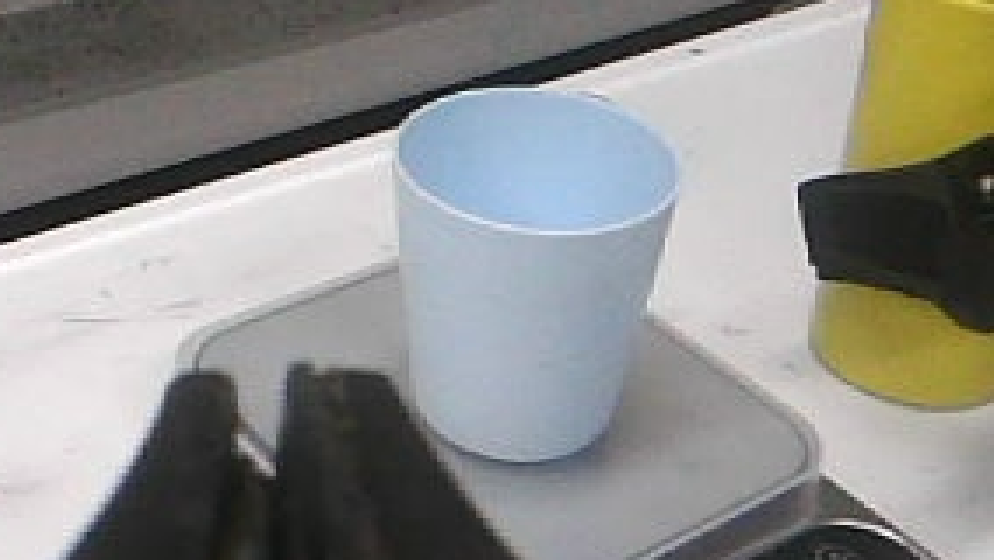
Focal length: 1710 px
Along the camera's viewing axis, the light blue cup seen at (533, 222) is 487mm out.
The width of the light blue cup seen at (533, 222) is 65mm.
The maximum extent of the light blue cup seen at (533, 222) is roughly 101mm.
